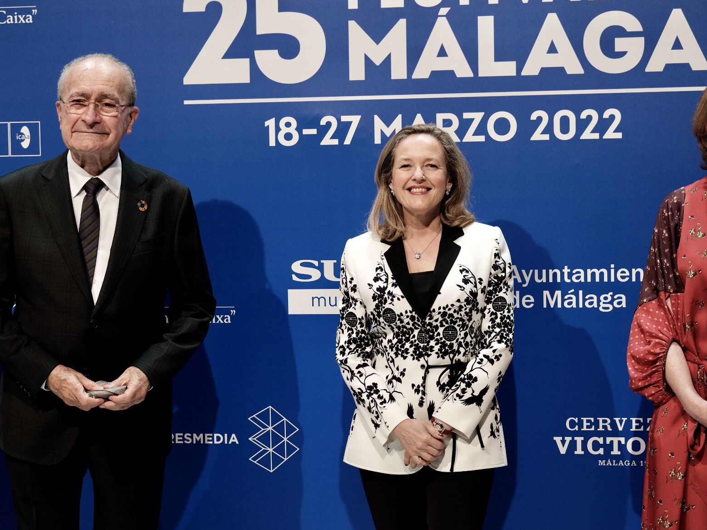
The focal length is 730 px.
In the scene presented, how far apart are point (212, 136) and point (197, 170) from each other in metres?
0.15

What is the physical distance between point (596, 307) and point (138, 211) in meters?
1.75

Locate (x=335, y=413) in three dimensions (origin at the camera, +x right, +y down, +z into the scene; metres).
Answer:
(-0.07, 0.61, 2.99)

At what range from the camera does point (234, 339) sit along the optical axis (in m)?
3.03

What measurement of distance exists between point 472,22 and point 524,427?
5.30 feet

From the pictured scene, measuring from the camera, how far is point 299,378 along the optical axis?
3001 millimetres

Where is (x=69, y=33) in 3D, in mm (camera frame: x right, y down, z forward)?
(-1172, -956, 3046)

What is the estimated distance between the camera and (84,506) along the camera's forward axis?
3.10 m

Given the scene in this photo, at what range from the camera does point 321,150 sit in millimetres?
2952

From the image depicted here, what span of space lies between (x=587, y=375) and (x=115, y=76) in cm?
204

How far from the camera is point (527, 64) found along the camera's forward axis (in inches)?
112

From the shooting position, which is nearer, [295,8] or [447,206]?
[447,206]

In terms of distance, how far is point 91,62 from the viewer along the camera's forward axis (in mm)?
2267

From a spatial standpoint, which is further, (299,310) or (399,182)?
(299,310)

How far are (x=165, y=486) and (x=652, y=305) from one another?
6.76 ft

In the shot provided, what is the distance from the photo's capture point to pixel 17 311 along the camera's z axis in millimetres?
2293

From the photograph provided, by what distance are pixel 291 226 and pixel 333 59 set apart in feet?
2.26

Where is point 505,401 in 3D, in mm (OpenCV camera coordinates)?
(610, 546, 2915)

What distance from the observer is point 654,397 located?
2249 millimetres

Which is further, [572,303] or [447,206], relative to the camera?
[572,303]

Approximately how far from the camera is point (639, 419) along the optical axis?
9.38 ft
